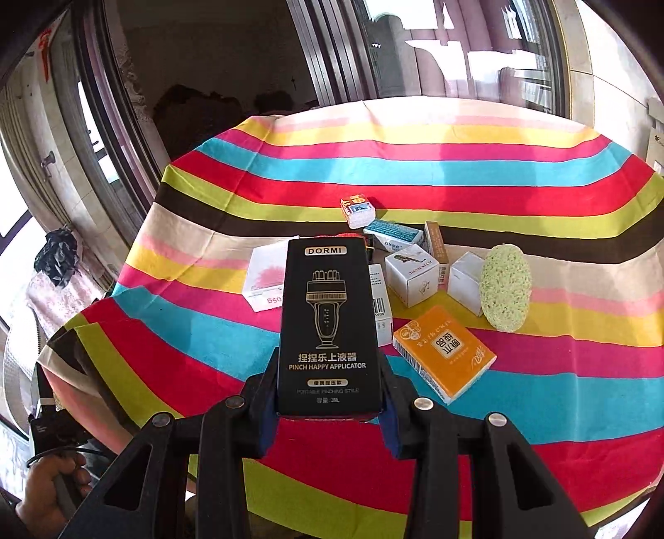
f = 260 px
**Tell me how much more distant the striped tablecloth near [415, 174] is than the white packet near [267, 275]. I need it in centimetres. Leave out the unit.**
12.1

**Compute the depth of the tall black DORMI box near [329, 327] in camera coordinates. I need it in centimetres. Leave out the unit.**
9.5

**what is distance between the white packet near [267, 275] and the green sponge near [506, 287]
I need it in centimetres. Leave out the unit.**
22.6

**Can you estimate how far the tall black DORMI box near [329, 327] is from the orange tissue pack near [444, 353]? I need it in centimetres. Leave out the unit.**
11.2

